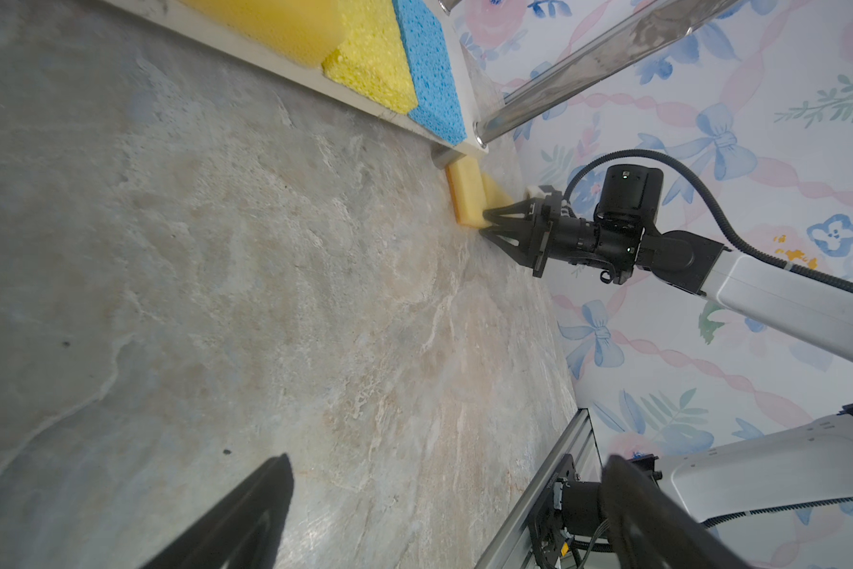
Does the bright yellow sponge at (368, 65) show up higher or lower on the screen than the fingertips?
higher

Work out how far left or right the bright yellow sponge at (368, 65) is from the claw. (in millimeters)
46 mm left

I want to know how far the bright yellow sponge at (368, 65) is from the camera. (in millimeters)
about 206 mm

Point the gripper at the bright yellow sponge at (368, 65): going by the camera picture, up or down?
up

